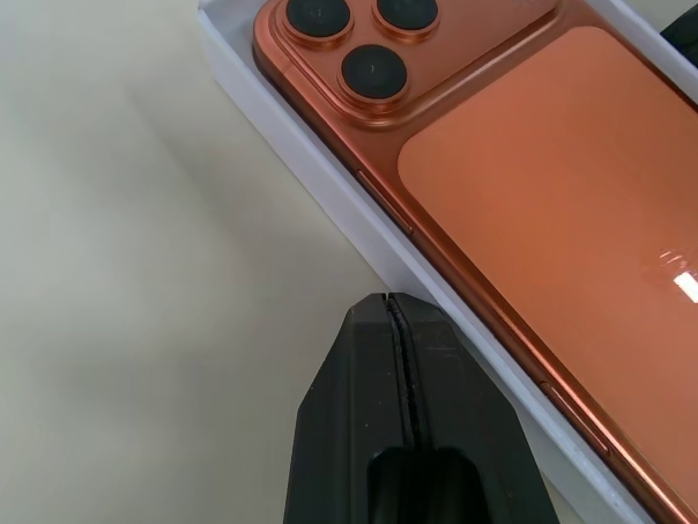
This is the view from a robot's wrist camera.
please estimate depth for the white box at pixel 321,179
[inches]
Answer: 3.9 in.
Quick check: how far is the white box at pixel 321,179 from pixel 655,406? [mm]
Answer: 77 mm.
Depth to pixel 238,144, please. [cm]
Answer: 11.2 cm.
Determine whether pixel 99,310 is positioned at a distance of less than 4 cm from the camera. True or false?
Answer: False.
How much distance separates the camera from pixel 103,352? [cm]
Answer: 9.3 cm.
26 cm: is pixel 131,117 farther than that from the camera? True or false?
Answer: False.
